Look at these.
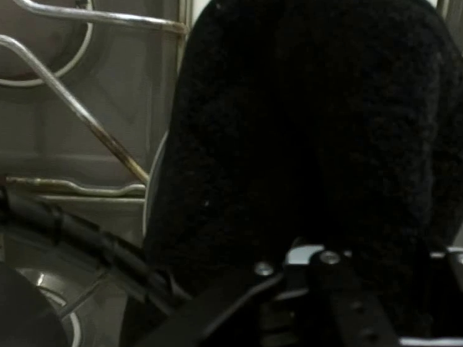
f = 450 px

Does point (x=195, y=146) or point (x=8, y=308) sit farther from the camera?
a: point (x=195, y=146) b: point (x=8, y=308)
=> b
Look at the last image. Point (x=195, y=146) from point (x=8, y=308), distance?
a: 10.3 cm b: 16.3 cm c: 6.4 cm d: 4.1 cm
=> b
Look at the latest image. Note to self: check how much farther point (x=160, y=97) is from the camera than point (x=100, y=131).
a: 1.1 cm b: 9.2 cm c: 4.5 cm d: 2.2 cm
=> c
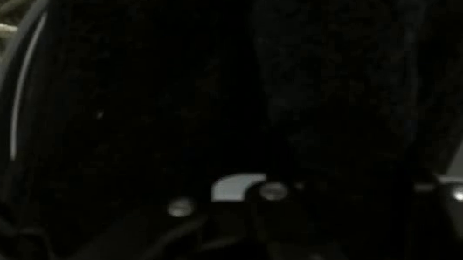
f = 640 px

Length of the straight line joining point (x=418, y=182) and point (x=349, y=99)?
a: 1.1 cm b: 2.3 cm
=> b
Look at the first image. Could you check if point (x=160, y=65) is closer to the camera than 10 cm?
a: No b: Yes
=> a
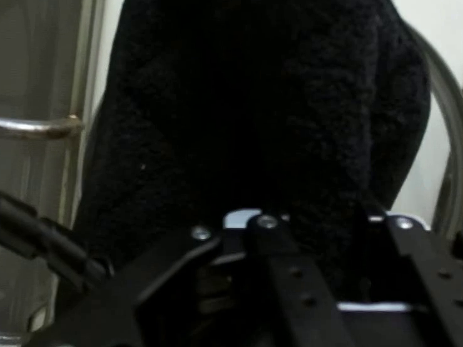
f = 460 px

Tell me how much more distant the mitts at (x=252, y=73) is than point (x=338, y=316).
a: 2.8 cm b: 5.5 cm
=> b
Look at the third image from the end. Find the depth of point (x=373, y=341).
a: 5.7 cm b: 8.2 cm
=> b
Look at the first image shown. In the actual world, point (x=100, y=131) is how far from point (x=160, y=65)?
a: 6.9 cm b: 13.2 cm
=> a
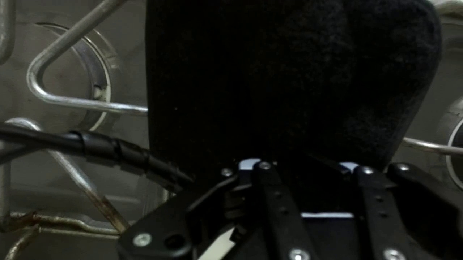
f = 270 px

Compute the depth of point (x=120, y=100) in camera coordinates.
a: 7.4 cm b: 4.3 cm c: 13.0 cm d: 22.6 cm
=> d
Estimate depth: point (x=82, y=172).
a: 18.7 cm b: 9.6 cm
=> a
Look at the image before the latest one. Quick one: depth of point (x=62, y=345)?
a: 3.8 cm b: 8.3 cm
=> b
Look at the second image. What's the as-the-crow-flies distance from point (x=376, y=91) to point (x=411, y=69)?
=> 1.0 cm
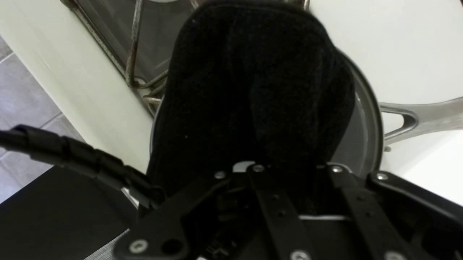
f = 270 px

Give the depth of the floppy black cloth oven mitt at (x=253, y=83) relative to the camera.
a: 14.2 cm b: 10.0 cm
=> a
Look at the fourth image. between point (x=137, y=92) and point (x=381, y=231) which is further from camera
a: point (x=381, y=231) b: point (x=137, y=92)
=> b
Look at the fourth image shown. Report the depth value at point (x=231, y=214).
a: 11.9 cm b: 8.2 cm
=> a
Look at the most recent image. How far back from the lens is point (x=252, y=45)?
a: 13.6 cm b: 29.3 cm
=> a
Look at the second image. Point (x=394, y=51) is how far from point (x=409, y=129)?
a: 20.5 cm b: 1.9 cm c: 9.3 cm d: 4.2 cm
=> b
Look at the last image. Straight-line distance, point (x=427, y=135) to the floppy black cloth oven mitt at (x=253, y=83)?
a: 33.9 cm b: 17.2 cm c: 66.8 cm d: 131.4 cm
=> a
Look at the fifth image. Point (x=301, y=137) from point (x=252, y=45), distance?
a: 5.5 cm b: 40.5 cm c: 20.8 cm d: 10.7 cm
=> a
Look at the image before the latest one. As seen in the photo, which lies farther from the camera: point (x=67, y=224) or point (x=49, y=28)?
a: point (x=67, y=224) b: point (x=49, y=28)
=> a
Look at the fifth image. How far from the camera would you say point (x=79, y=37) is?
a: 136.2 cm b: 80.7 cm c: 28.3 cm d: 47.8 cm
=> c
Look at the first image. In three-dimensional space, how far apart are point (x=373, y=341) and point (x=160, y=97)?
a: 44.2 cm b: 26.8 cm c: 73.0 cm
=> b
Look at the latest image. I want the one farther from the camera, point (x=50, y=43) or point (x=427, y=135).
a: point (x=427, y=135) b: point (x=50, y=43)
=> a
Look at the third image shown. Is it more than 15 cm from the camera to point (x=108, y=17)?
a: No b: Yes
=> b
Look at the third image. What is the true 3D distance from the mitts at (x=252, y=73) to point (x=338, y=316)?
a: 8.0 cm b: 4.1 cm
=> a
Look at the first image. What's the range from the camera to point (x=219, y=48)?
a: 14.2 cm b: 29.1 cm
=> a
